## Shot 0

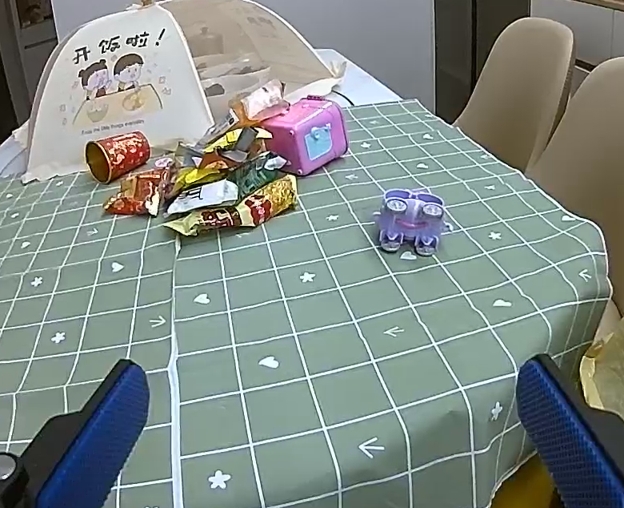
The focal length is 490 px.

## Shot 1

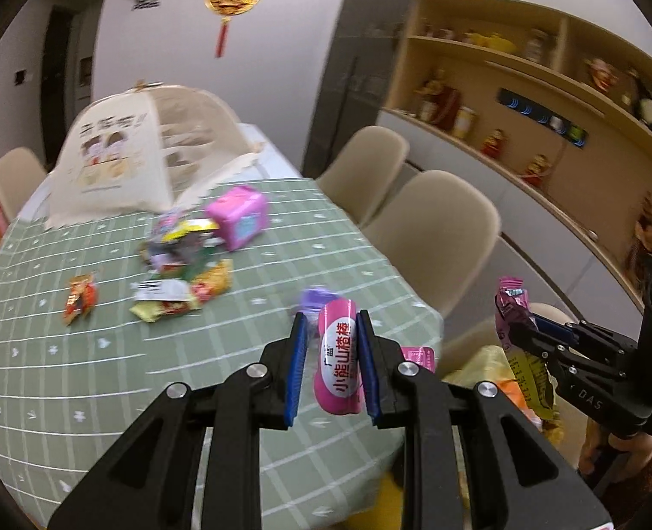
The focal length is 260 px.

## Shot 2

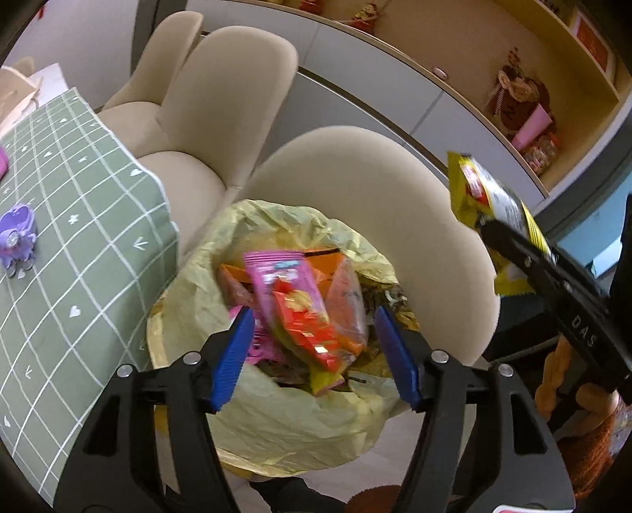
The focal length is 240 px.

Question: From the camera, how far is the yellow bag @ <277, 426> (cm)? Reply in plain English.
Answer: It's 11.7 cm away.

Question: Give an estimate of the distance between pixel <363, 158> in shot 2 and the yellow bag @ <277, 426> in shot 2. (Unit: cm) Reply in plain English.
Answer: About 26.6 cm, straight-line.

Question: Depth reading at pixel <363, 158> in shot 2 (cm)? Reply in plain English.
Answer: 25.8 cm from the camera.

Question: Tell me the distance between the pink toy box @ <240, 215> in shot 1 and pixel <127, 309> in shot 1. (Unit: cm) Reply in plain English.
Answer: Straight line: 23.0 cm.

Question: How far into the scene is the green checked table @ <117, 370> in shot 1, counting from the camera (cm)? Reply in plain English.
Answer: It's roughly 22.9 cm from the lens.

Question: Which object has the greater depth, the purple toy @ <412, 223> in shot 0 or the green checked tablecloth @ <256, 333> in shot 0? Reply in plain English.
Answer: Looks like the purple toy.

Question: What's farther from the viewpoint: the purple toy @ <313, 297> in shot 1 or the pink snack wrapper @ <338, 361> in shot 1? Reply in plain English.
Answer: The purple toy lies farther out.

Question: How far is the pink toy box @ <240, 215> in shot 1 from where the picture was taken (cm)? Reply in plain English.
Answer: It's roughly 39.8 cm from the lens.

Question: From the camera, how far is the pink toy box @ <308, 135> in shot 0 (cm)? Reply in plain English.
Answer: About 60.8 cm.

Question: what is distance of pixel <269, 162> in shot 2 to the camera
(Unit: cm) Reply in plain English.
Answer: Close to 30.4 cm.

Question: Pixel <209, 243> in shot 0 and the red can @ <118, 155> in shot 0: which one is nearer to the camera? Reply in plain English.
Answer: Should be pixel <209, 243> in shot 0.

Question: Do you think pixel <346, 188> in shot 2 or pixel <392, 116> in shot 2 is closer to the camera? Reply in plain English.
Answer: Pixel <346, 188> in shot 2, by the look of it.

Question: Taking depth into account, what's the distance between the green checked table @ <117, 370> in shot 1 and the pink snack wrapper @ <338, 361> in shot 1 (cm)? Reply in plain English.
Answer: I'd say 30.5 cm.

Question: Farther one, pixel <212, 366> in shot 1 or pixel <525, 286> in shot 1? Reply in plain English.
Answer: Probably pixel <525, 286> in shot 1.

